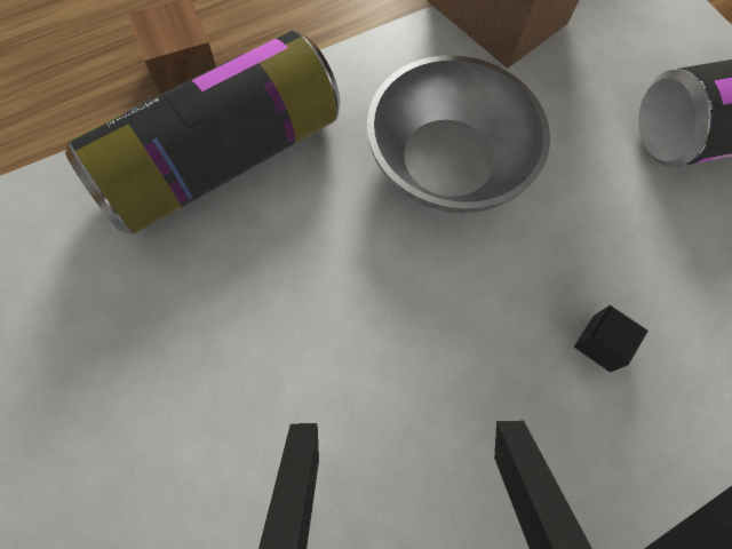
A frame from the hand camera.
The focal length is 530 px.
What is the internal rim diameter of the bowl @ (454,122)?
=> 9.0 centimeters.
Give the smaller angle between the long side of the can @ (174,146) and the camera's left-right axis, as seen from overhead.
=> 36 deg.
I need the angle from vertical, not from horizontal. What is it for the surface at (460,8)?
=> 0 deg.
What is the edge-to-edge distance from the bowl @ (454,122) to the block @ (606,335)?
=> 7.0 centimeters.
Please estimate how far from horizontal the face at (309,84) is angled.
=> 42 deg.
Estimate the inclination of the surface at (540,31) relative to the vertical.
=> 0 deg.
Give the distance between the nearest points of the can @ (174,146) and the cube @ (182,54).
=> 1.9 centimeters.
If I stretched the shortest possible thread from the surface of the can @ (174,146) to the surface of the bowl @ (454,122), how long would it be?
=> 1.7 centimeters.
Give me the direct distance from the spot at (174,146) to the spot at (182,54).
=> 7.4 centimeters.
